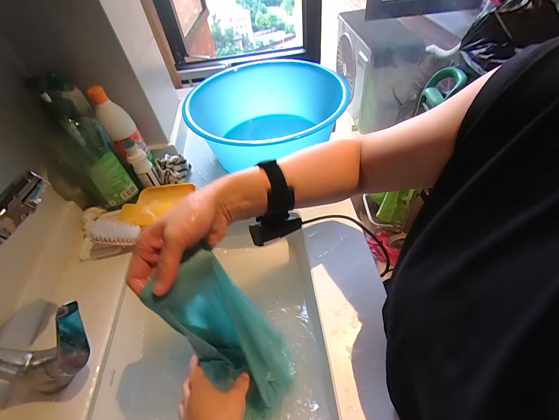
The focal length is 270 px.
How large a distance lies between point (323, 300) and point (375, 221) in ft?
3.90

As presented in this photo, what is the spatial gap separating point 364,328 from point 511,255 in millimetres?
261

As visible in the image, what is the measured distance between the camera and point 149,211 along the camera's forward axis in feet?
1.89

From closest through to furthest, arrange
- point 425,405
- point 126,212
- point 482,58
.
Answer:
point 425,405 → point 126,212 → point 482,58

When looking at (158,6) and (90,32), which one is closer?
(90,32)

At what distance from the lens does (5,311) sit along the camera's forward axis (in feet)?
1.43

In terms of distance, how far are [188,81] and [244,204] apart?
110.6 centimetres

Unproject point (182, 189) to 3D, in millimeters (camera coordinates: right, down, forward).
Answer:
(-220, -47, 620)

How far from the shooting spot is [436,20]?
1950 millimetres

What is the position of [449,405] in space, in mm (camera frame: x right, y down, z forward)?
(136, 157, 219)

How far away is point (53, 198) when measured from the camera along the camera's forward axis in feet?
1.84

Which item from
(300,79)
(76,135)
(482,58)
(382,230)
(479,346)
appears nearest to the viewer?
(479,346)

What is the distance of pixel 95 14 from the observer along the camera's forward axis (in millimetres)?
483

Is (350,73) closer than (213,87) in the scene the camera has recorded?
No

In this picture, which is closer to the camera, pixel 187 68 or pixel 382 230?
pixel 187 68

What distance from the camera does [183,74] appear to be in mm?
1220

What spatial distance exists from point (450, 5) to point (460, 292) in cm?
221.0

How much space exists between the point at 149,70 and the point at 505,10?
46.38 inches

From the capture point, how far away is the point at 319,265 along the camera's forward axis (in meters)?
0.49

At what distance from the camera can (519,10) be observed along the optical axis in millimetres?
920

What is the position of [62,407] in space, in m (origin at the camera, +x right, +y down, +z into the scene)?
(-0.312, 0.283, 0.391)

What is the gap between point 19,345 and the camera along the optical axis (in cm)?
43.5

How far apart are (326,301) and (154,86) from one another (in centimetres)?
82.9
